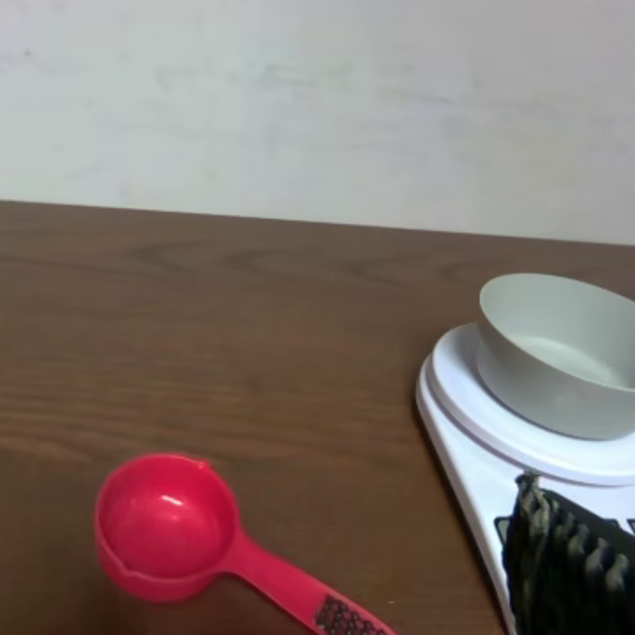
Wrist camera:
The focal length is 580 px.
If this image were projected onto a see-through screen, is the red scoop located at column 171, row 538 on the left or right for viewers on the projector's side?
left

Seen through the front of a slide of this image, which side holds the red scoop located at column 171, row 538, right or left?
left

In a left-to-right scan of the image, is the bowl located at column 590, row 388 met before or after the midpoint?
after

